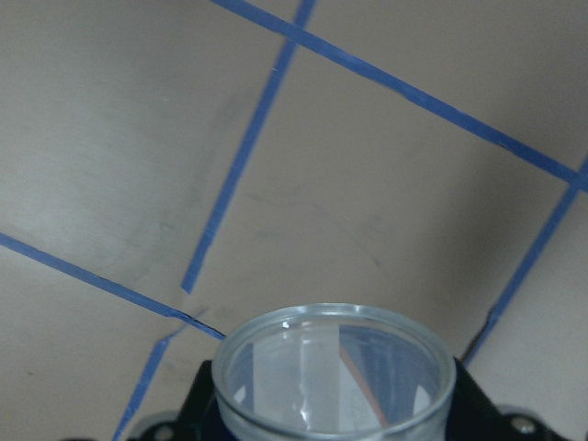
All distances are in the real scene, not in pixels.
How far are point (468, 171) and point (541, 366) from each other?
0.184m

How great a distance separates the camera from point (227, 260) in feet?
1.122

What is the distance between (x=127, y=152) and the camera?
1.056ft

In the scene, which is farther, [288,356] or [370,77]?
[370,77]

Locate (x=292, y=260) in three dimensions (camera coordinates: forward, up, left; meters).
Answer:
(0.342, -0.031, 0.002)

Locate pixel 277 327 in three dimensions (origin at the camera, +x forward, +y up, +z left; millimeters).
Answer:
(201, -49, 9)

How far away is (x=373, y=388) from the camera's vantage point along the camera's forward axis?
231 mm

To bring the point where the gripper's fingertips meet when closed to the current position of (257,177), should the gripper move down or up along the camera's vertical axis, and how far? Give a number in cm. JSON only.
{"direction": "up", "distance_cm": 9.2}

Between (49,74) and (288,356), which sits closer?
(288,356)

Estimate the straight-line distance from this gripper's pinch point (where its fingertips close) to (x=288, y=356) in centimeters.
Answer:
5.1

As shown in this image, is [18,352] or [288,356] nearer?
[288,356]

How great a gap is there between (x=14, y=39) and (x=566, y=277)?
456 millimetres

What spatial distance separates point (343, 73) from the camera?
1.009ft

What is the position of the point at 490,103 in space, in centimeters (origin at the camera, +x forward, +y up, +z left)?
(31.2, 8.7, -14.3)

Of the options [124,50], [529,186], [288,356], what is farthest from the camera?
[529,186]

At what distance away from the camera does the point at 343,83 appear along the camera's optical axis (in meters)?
0.309

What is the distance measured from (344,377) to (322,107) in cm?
18.7

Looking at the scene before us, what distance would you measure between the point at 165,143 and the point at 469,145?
0.228 m

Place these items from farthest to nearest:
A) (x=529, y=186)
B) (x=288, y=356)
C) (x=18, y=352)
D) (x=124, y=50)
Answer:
(x=18, y=352), (x=529, y=186), (x=124, y=50), (x=288, y=356)

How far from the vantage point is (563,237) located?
1.101 feet

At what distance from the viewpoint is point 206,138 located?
1.046 feet

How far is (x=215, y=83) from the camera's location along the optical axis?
310 millimetres

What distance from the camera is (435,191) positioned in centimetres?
32.7

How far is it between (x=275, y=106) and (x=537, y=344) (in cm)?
29.2

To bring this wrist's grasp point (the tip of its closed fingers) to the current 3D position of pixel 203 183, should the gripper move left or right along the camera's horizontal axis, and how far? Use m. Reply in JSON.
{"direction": "left", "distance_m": 0.082}

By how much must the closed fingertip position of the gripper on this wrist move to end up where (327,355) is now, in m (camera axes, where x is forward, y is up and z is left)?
(0.056, -0.010, -0.004)

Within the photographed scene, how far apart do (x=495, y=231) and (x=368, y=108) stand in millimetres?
139
